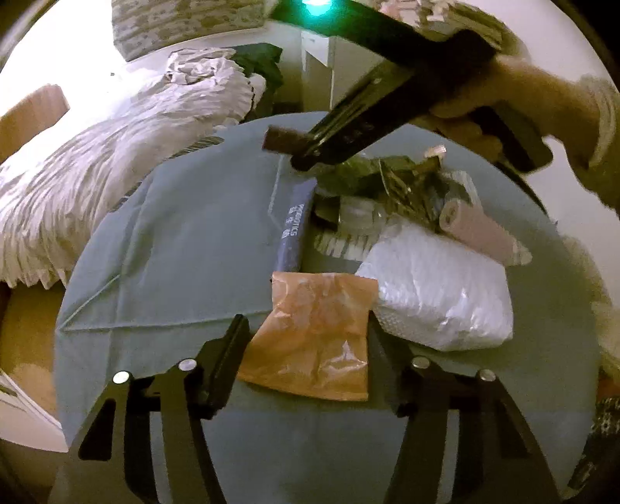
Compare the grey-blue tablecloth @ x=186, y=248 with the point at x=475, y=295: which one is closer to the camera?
point at x=475, y=295

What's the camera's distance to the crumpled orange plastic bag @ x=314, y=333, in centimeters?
10.8

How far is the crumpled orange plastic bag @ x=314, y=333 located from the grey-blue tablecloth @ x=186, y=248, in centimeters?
10.5

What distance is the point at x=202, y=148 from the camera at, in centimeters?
22.5

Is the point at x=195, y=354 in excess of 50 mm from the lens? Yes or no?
Yes

